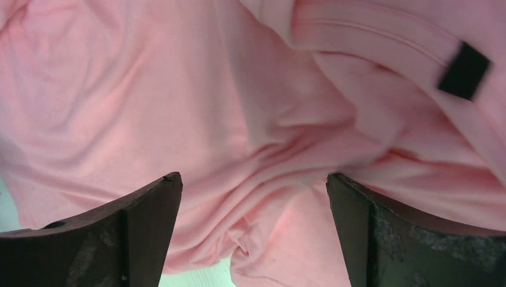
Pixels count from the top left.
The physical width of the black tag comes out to 1.5 cm.
